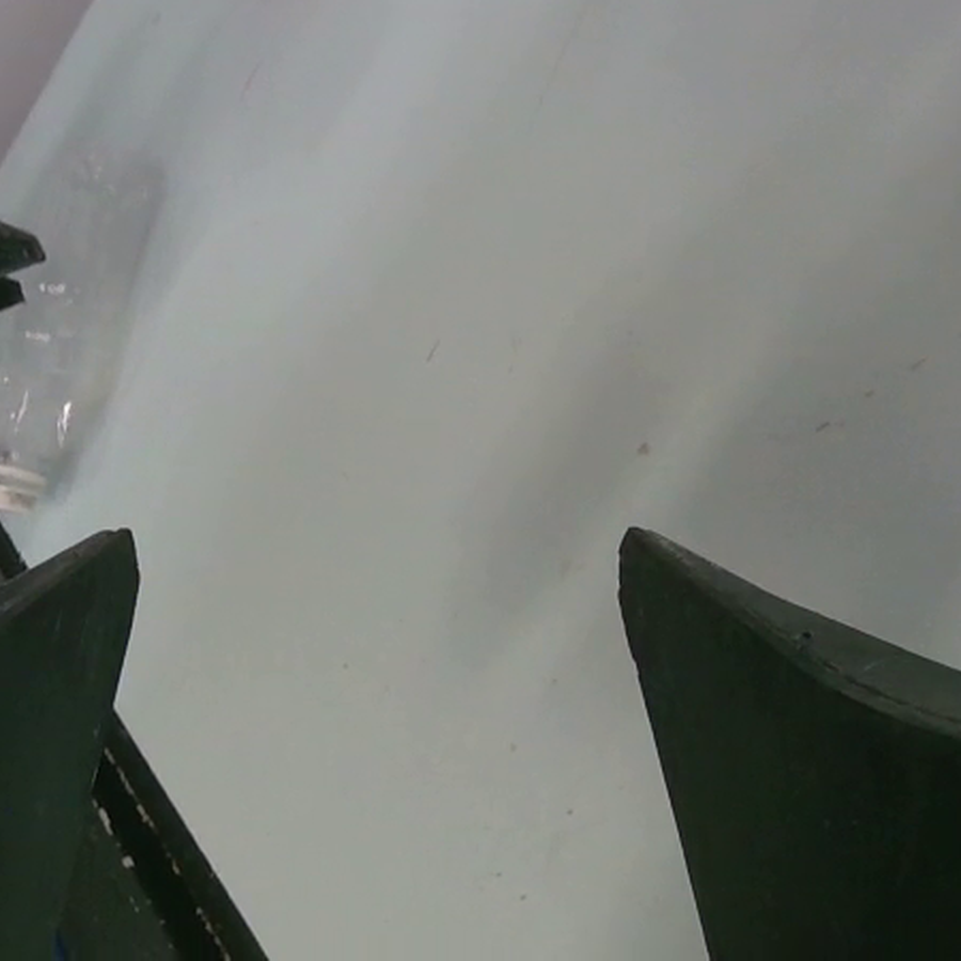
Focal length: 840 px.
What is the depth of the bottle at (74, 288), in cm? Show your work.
Actual span ≈ 24.8 cm
Endpoints: (21, 511), (107, 154)
Span in pixels = √((107 − 21)² + (511 − 154)²) = 367 px
Distance = focal length × actual span ÷ span in pixels = 840 × 24.8 ÷ 367 = 56.8 cm
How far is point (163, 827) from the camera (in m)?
0.39
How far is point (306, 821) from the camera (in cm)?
33.8
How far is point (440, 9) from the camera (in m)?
0.41
